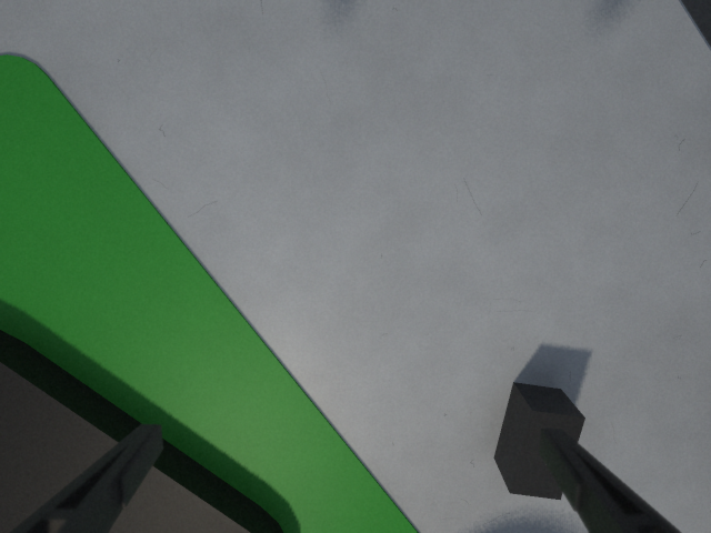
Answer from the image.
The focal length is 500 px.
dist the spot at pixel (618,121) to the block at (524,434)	13 centimetres
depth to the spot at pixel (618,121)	20 centimetres
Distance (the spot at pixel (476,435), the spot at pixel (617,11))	19 centimetres
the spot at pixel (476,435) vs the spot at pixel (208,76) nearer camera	the spot at pixel (208,76)
